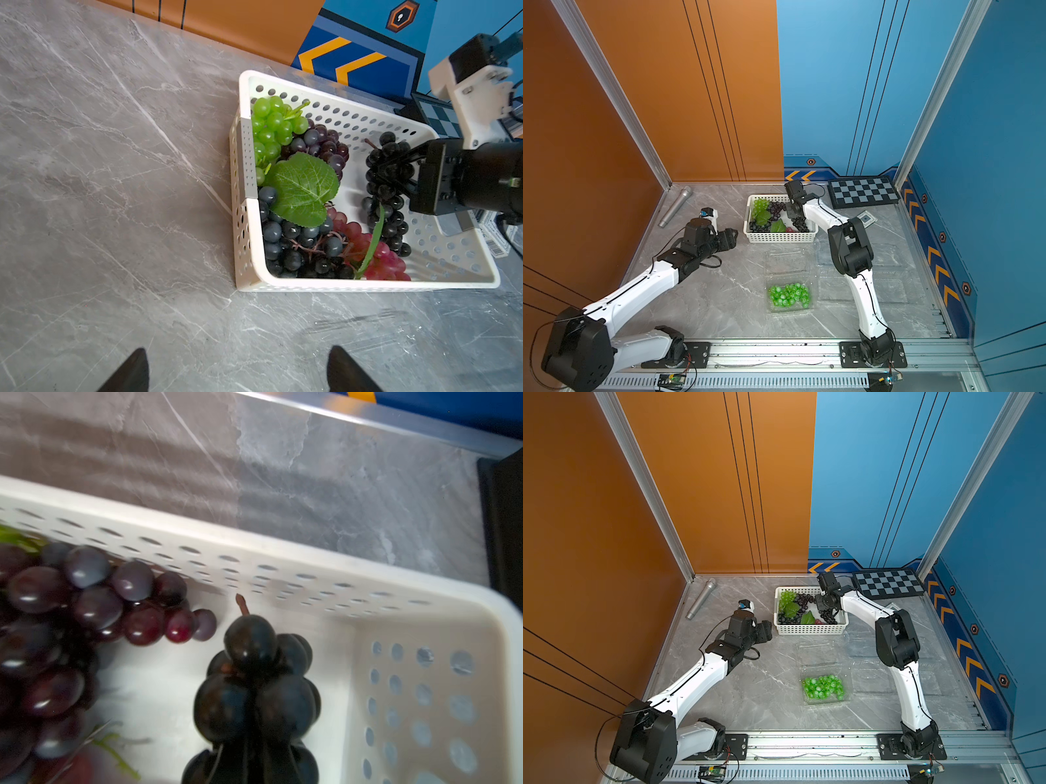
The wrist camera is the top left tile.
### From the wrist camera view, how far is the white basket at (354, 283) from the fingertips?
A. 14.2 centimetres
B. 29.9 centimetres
A.

